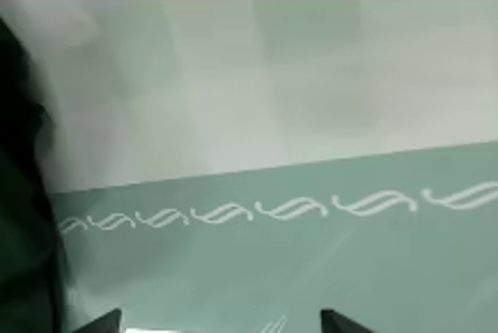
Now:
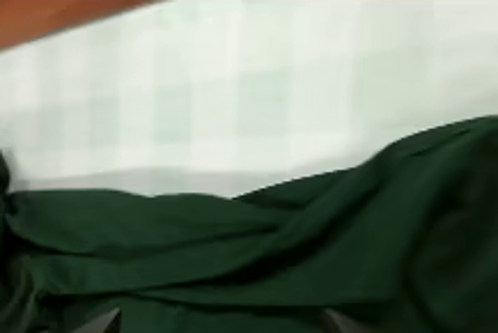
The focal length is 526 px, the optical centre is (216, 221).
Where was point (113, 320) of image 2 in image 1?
on the gripper
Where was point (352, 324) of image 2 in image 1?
on the gripper
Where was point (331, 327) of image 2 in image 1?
on the gripper
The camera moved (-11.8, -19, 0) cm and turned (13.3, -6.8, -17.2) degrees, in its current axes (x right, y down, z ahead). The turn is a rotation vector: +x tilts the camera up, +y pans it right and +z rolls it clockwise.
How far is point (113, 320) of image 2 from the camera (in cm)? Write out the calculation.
Same point in image 1: it moves with the camera, so can't triangulate
Estimated depth ≈ 18.6 cm
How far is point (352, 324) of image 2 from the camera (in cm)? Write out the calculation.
Same point in image 1: it moves with the camera, so can't triangulate
Estimated depth ≈ 17.7 cm
